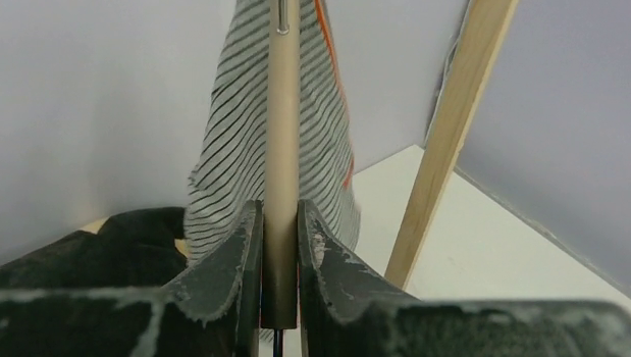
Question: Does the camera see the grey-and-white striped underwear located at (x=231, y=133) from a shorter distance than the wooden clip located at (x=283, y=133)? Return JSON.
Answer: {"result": false}

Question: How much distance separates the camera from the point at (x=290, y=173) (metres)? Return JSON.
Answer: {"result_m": 0.13}

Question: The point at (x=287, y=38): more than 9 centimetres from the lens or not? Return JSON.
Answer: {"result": true}

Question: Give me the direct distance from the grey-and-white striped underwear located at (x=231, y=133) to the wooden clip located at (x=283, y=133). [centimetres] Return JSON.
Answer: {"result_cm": 5}

